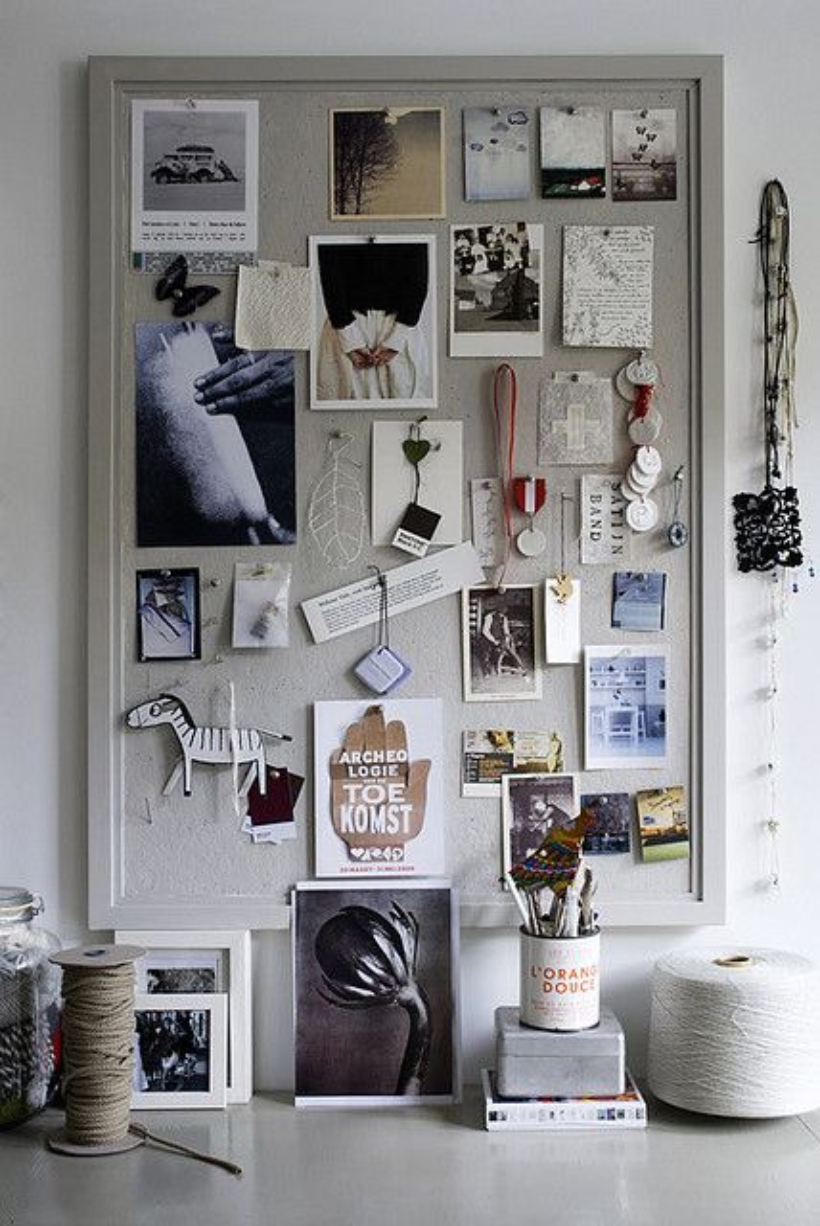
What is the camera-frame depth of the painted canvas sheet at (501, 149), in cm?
212.7
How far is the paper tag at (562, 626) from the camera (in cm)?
211.5
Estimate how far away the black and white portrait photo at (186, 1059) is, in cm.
206.8
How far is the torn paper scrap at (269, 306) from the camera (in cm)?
212.3
